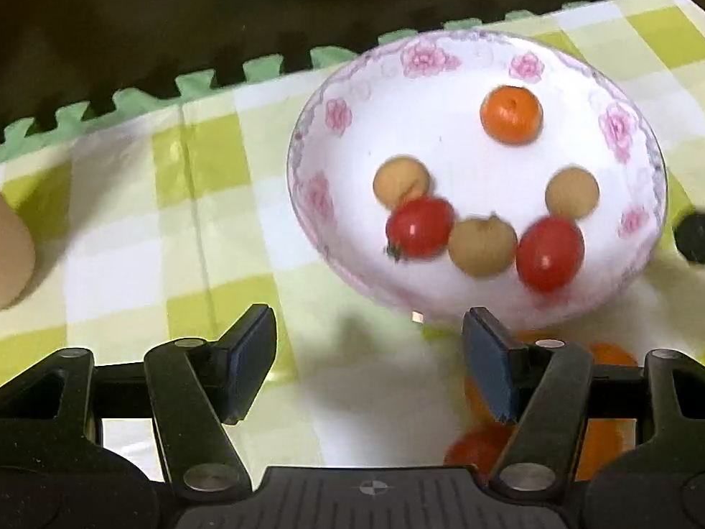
Query: If you cropped rows off the bottom of the photo one at a time, which of the small orange @ [511, 109] or the small red tomato @ [551, 249] would disappear first?
Result: the small red tomato
Query: If the image centre were the origin and the x-axis pointed left, would the small red tomato @ [551, 249]'s x value be positive or negative?
Result: negative
Query: If the small orange @ [511, 109] were slid straight up to the top edge of the photo, would it still be in the left half?
Result: no
